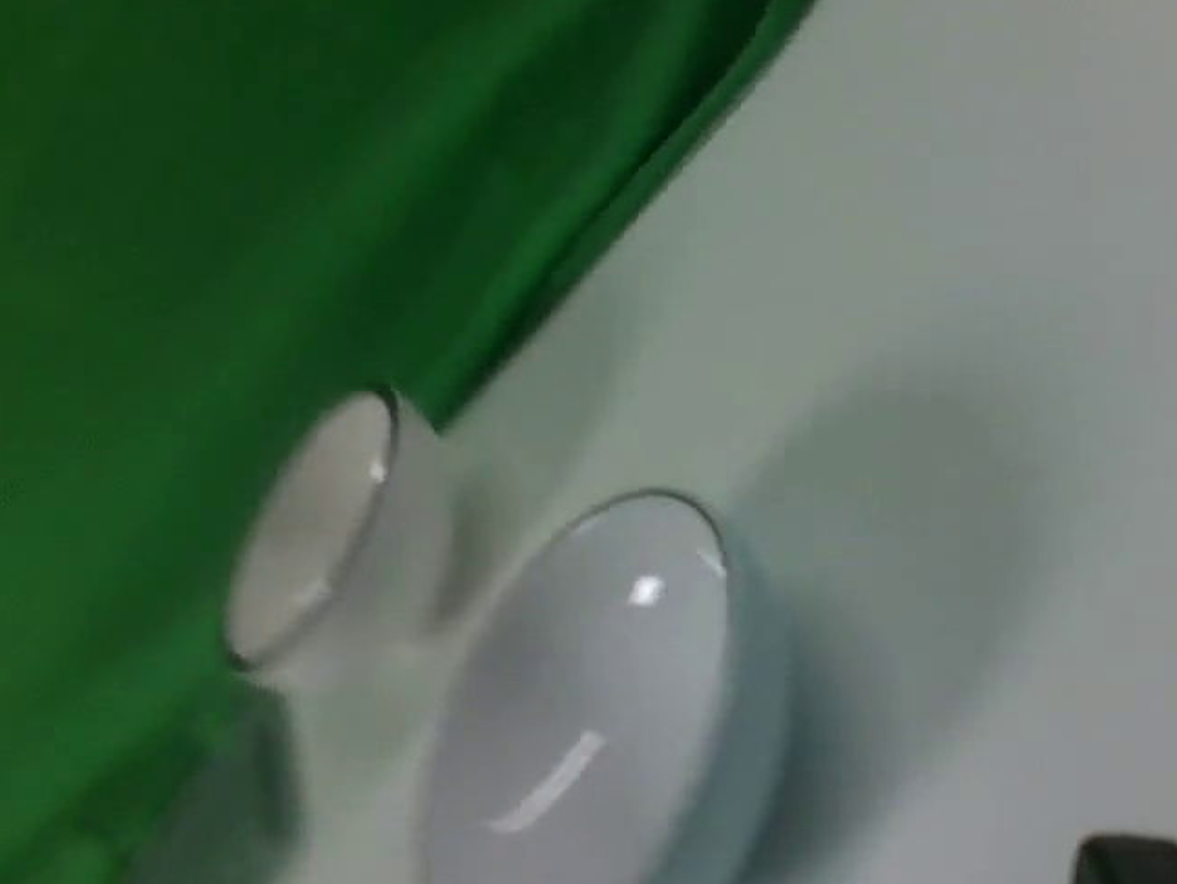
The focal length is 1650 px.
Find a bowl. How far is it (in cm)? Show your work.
Pixel: (323, 623)
Opposite edges: (311, 684), (384, 390)
Span in the image = sqrt((384 - 311)**2 + (684 - 390)**2) = 303 px
Physical span ~ 11.0 cm
Distance = focal length * physical span / span in the image = 1650 * 11.0 / 303 = 59.9 cm
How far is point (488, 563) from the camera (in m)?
0.597
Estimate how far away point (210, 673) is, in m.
0.713
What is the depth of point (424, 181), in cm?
63.9
